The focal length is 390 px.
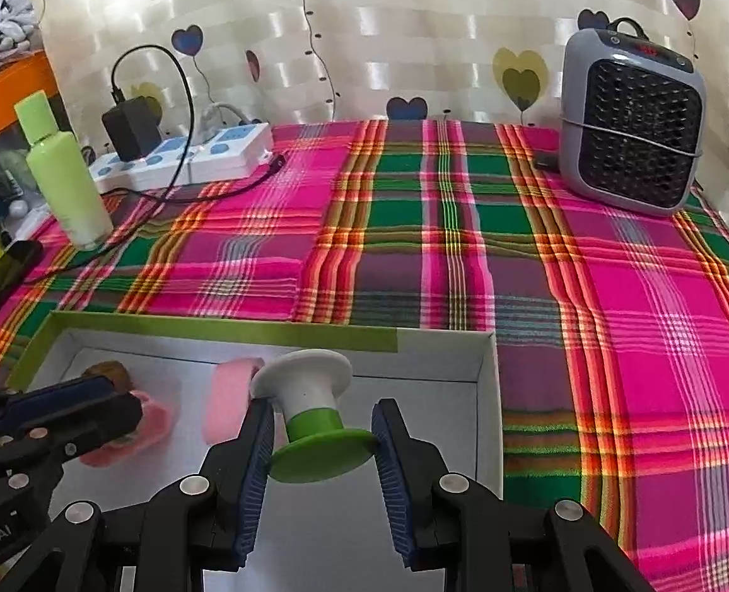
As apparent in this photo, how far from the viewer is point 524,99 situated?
1.233 feet

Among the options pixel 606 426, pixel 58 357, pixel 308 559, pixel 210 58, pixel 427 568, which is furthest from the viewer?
pixel 210 58

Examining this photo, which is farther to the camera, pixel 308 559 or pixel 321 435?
pixel 308 559

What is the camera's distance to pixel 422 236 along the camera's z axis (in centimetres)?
24.1

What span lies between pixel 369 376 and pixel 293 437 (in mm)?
71

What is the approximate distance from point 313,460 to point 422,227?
0.18 metres

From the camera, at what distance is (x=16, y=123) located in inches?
12.61

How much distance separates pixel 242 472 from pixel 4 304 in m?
0.35

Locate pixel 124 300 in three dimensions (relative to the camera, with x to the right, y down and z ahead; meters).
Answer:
(-0.163, 0.002, 0.229)

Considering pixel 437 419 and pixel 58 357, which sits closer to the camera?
pixel 437 419

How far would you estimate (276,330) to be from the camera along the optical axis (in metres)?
0.16

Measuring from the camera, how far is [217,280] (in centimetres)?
23.1

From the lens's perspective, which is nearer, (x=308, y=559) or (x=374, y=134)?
(x=308, y=559)

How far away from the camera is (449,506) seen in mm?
72

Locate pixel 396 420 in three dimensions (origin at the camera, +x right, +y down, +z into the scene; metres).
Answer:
(0.009, 0.034, 0.103)

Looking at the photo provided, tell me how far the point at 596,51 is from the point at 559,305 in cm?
17.1

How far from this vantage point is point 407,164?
0.32m

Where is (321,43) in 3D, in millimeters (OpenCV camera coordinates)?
(-39, -277, 360)

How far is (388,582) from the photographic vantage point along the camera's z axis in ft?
0.36

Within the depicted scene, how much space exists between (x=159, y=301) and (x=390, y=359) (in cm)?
15.7

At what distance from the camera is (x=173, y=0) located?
0.33 meters

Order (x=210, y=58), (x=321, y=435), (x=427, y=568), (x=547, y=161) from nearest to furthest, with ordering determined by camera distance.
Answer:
1. (x=427, y=568)
2. (x=321, y=435)
3. (x=547, y=161)
4. (x=210, y=58)

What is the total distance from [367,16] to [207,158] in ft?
0.73
